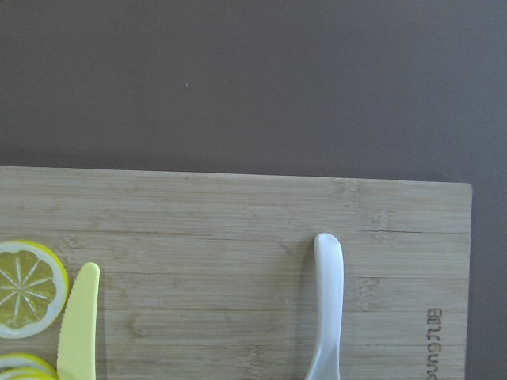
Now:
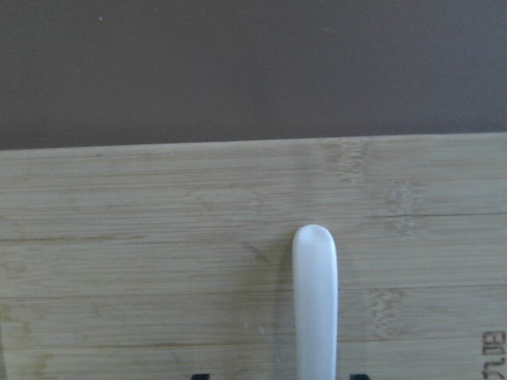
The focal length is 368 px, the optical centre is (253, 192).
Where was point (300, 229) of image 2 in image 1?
[318, 235]
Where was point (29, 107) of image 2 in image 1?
[132, 139]
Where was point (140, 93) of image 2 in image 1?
[211, 136]
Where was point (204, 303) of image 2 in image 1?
[249, 282]
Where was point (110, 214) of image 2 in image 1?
[191, 218]
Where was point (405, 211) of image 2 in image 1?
[382, 228]
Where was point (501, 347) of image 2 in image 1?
[438, 319]
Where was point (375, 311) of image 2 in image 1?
[361, 292]
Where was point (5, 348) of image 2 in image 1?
[105, 308]
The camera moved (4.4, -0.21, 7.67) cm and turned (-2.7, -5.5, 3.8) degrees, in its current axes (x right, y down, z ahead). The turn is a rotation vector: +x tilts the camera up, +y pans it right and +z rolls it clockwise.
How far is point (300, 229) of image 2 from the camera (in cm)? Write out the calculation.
Same point in image 1: (318, 235)
Lens distortion: small
With the camera's turn undone = (318, 235) rotated by (2.7, 5.5, -3.8) degrees = (357, 213)
Parallax in x = 357 − 300 = 57 px
Pixels from centre = 357 − 253 = 104 px
Depth = (focal length × move right − pixels from centre × move ahead) ÷ parallax = (368 × 4.4 − 104 × 7.67) ÷ 57 = (1619.2 − 797.68) ÷ 57 = 821.52 ÷ 57 = 14.4 cm
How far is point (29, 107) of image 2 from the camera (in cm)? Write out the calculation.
Same point in image 1: (132, 139)
Lens distortion: small
With the camera's turn undone = (132, 139) rotated by (2.7, 5.5, -3.8) degrees = (166, 130)
Parallax in x = 166 − 29 = 137 px
Pixels from centre = 166 − 253 = -87 px
Depth = (focal length × move right − pixels from centre × move ahead) ÷ parallax = (368 × 4.4 − (-87) × 7.67) ÷ 137 = (1619.2 − (-667.29)) ÷ 137 = 2286.49 ÷ 137 = 16.7 cm
